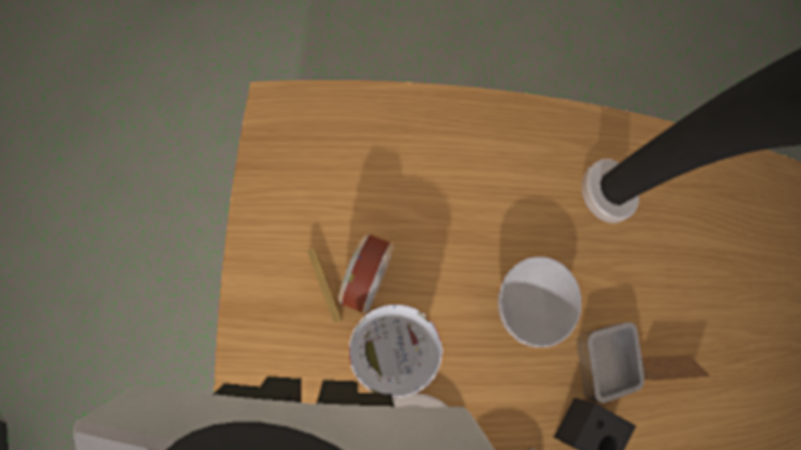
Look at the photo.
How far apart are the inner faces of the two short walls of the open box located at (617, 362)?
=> approximately 7.9 centimetres
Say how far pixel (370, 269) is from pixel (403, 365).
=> approximately 13.5 centimetres
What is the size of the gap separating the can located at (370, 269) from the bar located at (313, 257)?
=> approximately 1.1 centimetres
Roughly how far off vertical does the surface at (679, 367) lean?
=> approximately 31 degrees
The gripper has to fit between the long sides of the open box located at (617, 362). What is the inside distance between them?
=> approximately 6.6 centimetres
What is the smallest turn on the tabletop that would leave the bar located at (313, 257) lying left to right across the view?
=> approximately 68 degrees
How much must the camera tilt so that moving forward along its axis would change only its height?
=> approximately 16 degrees
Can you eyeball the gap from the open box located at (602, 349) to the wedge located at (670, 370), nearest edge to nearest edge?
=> approximately 0.8 centimetres
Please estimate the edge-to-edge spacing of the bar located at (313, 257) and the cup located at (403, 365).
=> approximately 3.1 centimetres
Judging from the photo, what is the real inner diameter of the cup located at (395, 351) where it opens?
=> approximately 9.0 centimetres
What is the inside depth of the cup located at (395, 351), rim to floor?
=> approximately 8.6 centimetres
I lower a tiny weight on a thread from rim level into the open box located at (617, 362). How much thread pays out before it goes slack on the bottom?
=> approximately 2.6 centimetres
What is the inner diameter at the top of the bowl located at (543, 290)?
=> approximately 10.1 centimetres
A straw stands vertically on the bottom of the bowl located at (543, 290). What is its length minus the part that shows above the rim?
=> approximately 4.5 centimetres
